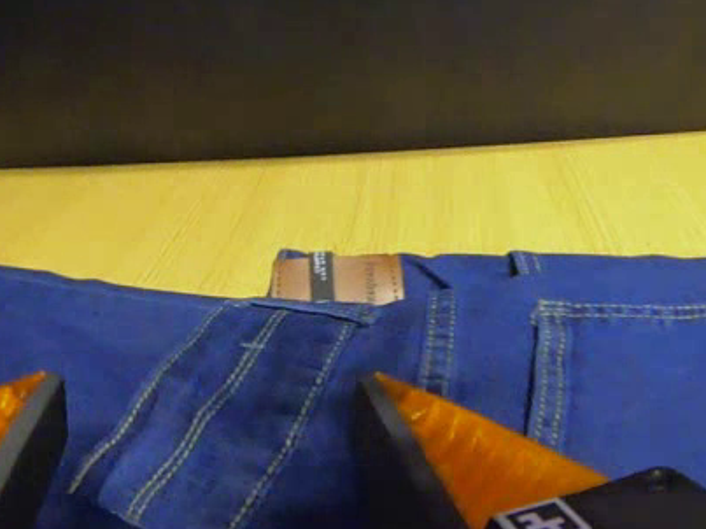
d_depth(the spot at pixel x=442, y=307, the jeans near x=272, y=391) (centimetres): 4
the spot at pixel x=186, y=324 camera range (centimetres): 25
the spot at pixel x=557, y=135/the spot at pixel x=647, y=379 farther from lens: spot at pixel x=557, y=135
